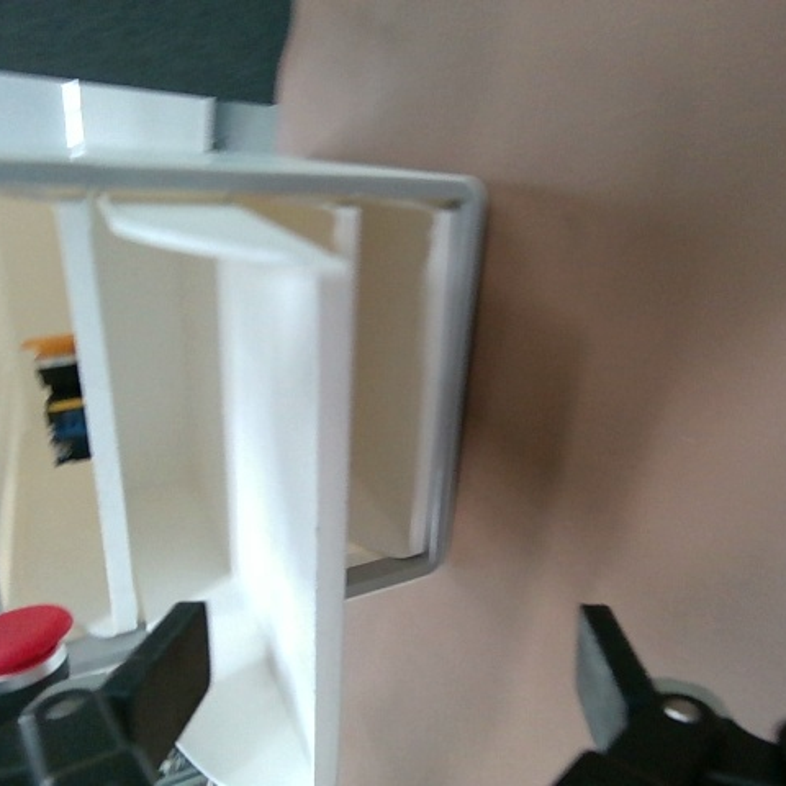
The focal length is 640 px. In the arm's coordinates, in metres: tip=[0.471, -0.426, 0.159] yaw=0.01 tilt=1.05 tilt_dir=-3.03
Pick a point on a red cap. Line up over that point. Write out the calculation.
Red cap: pixel (10, 637)
Going straight down, the gripper lands at: (774, 516)
Gap right in the picture ≈ -0.148 m
Gap up in the picture ≈ -0.044 m
Picture right, in the arm's axes = (cos(yaw), sin(yaw)) = (cos(0.01), sin(0.01)) = (1.000, 0.010)
Picture up, in the arm's axes = (-sin(yaw), cos(yaw)) = (-0.010, 1.000)
Move = gap right × picture right + gap up × picture up = -0.148 × (1.000, 0.010) + (-0.044) × (-0.010, 1.000) = (-0.148, -0.045) m
New position = tip + move = (0.471, -0.426) + (-0.148, -0.045) = (0.323, -0.471) m
Distance to move = √((-0.148)² + (-0.045)²) = 0.155 m
Lined up before the move (within 0.02 m)? 0.155 ≥ 0.02, so no
